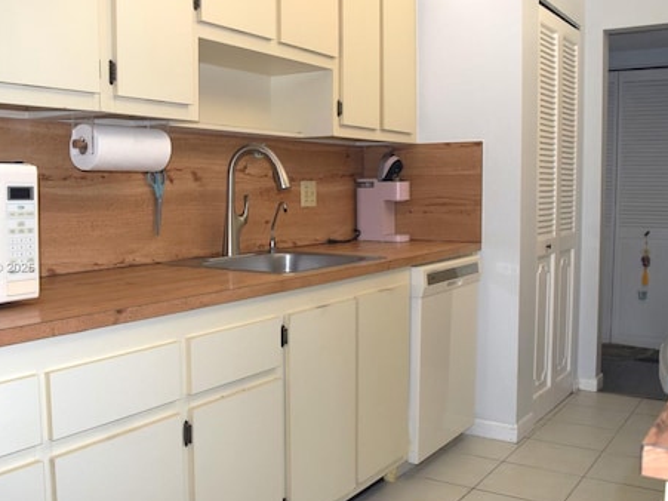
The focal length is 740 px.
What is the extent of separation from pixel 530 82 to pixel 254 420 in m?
2.13

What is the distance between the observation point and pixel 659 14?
397 cm

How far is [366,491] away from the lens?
2787 mm

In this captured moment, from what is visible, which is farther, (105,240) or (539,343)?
(539,343)

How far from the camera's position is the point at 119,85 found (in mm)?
1956

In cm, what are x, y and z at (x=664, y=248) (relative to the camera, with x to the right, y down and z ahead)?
(238, -1, 541)

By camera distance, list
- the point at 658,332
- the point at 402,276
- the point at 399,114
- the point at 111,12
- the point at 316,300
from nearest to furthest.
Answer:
the point at 111,12 < the point at 316,300 < the point at 402,276 < the point at 399,114 < the point at 658,332

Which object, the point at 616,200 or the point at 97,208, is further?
the point at 616,200

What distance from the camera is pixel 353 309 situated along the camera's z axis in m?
2.45

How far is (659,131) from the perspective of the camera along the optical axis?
212 inches

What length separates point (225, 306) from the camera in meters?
1.92

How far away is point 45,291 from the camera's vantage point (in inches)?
72.5

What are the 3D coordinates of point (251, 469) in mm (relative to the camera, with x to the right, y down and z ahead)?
(-228, 601, 2021)

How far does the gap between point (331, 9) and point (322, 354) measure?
4.43 feet

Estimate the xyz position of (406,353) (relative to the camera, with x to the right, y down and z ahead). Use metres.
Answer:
(0.28, 0.39, 2.82)

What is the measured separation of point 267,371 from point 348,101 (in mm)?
1332

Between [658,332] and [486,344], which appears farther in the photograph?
[658,332]

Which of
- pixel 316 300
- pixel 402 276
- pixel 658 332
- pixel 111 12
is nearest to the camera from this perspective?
pixel 111 12

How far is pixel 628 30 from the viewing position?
4.09 meters

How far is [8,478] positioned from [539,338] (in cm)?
278

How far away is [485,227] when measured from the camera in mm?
3411

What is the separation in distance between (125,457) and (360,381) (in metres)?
1.05

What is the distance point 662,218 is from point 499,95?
2.69 m
